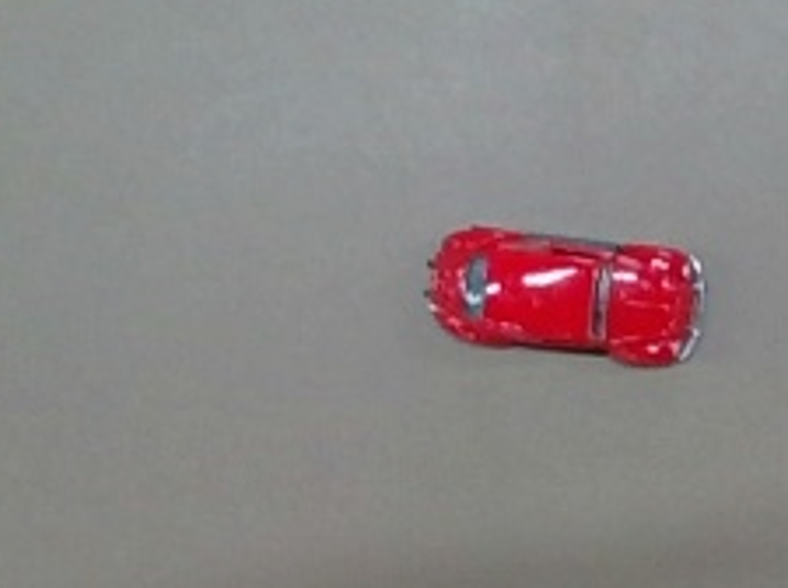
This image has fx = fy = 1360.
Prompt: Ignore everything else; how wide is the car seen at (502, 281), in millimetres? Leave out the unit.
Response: 42

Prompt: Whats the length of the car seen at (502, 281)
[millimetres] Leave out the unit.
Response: 108

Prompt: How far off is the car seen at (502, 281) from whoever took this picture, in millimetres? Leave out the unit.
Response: 527

